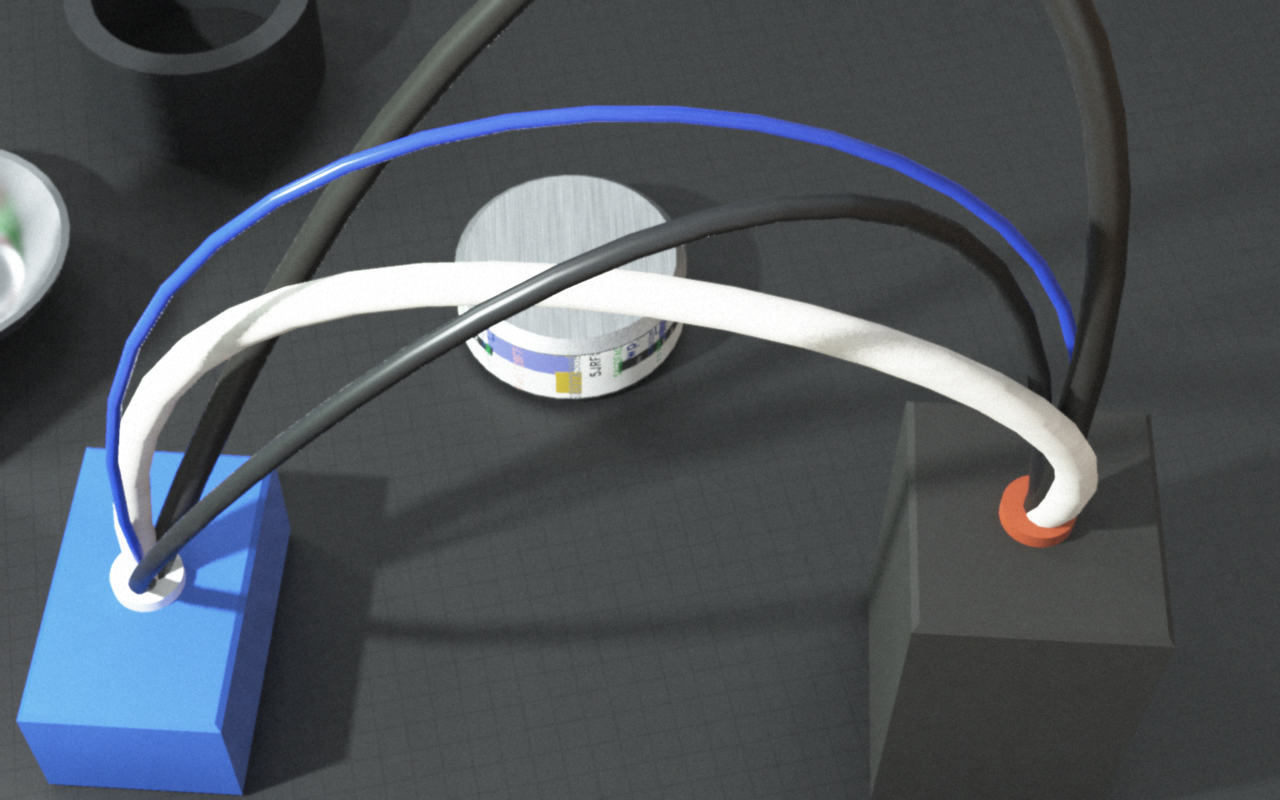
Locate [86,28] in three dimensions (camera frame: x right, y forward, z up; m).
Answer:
(-0.214, 0.795, 0.144)

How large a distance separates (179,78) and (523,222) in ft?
0.480

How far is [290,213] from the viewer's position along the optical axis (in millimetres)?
805

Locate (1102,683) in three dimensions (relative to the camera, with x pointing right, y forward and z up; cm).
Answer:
(13.3, 59.0, -8.1)

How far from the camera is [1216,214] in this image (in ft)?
2.660

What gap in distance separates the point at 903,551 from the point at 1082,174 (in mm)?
275

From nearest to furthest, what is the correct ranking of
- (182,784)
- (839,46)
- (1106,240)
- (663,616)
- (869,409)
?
(1106,240), (182,784), (663,616), (869,409), (839,46)

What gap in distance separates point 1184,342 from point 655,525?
0.708 feet

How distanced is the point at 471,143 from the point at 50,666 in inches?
11.45

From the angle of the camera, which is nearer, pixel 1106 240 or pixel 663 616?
pixel 1106 240

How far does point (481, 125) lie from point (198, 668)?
23.5cm

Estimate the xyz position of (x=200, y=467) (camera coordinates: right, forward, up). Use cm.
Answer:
(-13.3, 62.0, -2.0)

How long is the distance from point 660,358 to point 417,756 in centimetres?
17.6

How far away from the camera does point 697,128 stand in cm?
83.4

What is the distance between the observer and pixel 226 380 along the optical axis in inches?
23.67

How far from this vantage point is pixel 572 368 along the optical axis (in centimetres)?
73.5

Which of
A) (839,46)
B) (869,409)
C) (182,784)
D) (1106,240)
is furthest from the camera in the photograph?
(839,46)

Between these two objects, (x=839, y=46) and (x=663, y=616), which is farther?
(x=839, y=46)

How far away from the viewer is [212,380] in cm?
75.8

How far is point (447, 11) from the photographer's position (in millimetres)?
871

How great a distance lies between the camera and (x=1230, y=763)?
2.210 ft

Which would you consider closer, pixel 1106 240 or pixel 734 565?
pixel 1106 240

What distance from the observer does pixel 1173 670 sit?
693 mm
